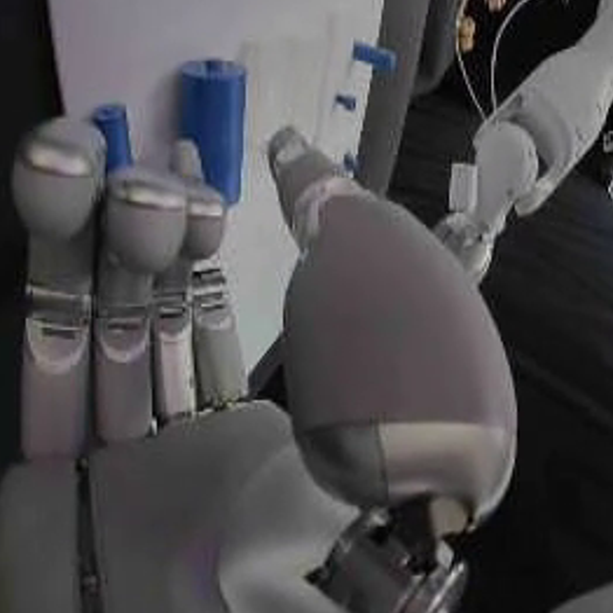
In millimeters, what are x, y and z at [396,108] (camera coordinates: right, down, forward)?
(198, -315, 585)

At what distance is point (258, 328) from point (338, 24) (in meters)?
0.267

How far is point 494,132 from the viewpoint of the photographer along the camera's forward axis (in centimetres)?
33.4

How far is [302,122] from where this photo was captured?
0.811 ft

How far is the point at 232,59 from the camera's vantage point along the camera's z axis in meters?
0.157

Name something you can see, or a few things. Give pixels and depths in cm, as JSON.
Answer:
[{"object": "thick cylinder", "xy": [211, 125], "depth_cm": 13.5}]

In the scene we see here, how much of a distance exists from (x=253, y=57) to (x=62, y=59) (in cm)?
12.1

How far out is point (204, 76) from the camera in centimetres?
12.2

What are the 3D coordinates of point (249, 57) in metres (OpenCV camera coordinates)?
(-0.032, -0.123, 0.166)

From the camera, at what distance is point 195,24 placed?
0.406ft

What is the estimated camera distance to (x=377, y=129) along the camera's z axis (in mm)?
513

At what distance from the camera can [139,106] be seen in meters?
0.121

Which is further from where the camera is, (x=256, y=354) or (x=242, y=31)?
(x=256, y=354)

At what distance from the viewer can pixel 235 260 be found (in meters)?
0.246

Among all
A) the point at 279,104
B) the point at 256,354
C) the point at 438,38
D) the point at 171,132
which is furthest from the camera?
the point at 438,38

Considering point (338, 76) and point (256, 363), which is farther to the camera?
point (256, 363)

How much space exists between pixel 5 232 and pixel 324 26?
0.256m

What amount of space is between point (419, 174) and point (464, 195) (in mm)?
1512
